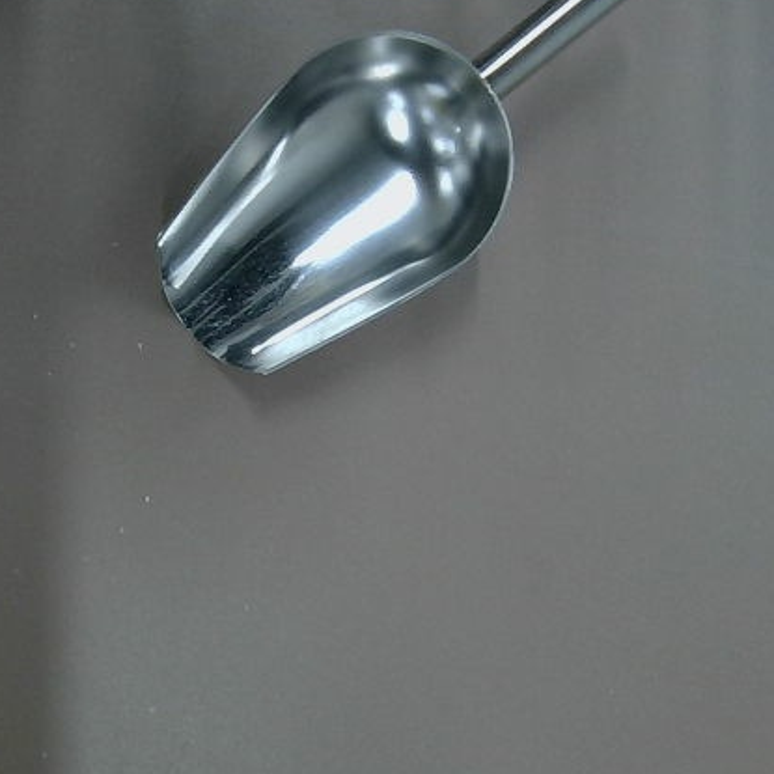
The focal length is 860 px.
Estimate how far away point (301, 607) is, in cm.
36.3
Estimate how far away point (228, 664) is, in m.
0.360
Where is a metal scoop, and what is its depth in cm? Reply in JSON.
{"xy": [362, 185], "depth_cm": 34.2}
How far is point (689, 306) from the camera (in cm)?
38.3
